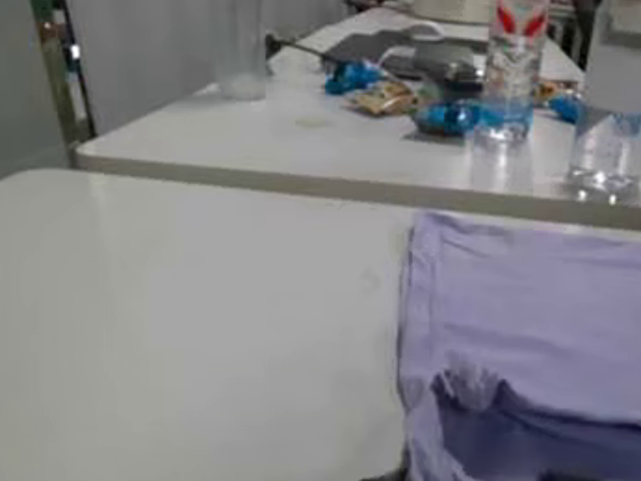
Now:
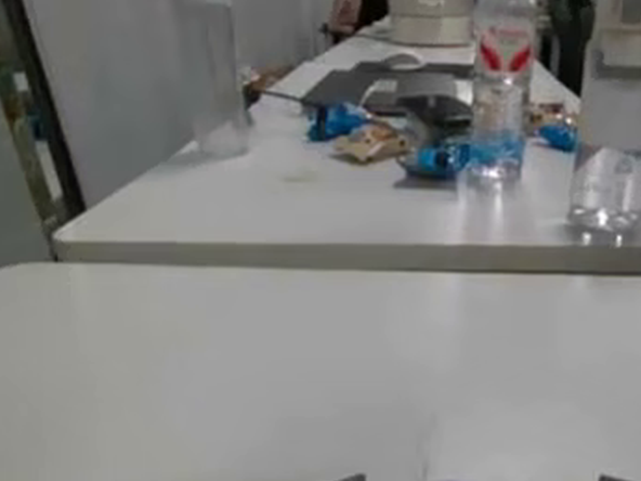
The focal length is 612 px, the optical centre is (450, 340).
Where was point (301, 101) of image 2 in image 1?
[322, 56]
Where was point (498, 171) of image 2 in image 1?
[505, 134]
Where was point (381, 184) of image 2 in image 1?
[392, 136]
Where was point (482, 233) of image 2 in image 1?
[485, 183]
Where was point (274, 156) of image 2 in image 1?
[290, 104]
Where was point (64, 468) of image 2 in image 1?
[80, 333]
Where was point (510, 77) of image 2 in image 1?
[523, 41]
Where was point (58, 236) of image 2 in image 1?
[80, 150]
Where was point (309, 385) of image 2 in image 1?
[309, 289]
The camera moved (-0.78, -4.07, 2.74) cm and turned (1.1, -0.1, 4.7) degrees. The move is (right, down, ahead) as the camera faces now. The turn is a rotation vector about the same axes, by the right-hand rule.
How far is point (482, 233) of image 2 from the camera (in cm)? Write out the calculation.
In image 1: (485, 183)
Lens distortion: small
With the camera's turn undone = (485, 183) rotated by (-1.1, 0.1, -4.7) degrees = (473, 193)
Parallax in y = 193 - 233 = -40 px
Pixels from centre = 193 - 340 = -147 px
Depth = (focal length * move down - pixels from centre * move ahead) / parallax = (612 * (-4.07) - (-147) * 2.74) / (-40) = (-2490.84 - (-402.78)) / (-40) = -2088.06 / (-40) = 52.2 cm
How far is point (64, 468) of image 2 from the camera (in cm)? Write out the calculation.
In image 1: (80, 333)
Lens distortion: small
With the camera's turn undone = (80, 333) rotated by (-1.1, 0.1, -4.7) degrees = (82, 375)
Parallax in y = 375 - 468 = -93 px
Pixels from centre = 375 - 340 = 35 px
Depth = (focal length * move down - pixels from centre * move ahead) / parallax = (612 * (-4.07) - 35 * 2.74) / (-93) = (-2490.84 - 95.9) / (-93) = -2586.74 / (-93) = 27.8 cm
